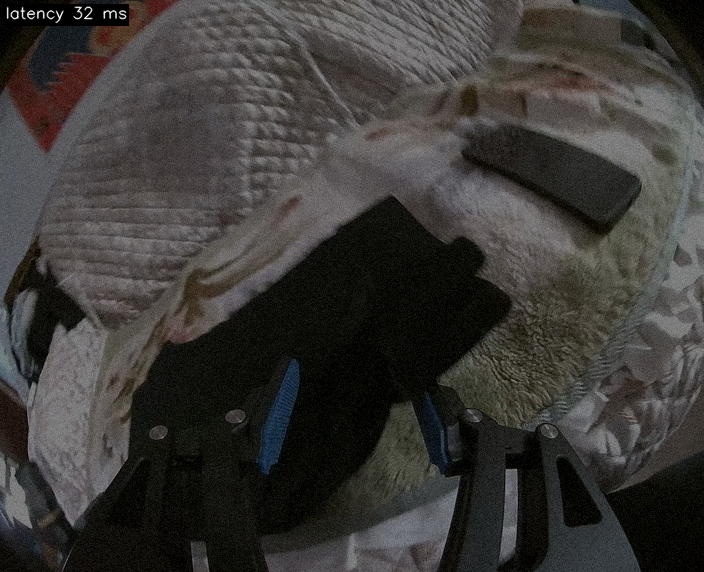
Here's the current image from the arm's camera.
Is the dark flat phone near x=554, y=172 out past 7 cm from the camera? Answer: Yes.
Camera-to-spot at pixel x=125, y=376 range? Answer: It's 36.6 cm away.
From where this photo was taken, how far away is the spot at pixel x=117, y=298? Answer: 48.2 cm.
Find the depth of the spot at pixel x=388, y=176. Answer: Close to 26.3 cm.
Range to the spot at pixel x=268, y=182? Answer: Estimated at 47.5 cm.
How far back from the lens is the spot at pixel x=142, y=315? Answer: It's about 50.5 cm away.
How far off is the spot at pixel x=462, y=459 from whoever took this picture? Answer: Approximately 6.1 cm.
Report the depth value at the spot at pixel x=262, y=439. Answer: About 6.7 cm.
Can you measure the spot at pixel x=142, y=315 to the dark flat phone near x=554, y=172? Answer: Best guess: 75.4 cm.
